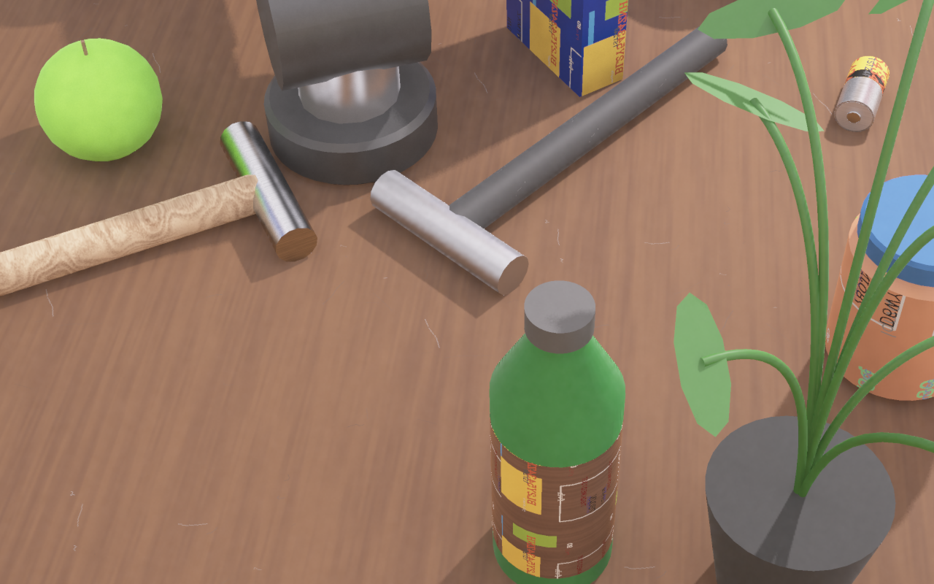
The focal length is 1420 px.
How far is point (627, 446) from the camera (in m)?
0.77
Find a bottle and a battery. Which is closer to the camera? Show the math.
Bottle: pixel (555, 443), depth ≈ 61.5 cm
Battery: pixel (862, 94), depth ≈ 92.3 cm
Compare the depths: 61.5 < 92.3
Closer to the camera: bottle
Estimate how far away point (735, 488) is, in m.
0.65
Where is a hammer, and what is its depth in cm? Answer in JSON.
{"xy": [533, 170], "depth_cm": 88.6}
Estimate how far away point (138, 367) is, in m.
0.81
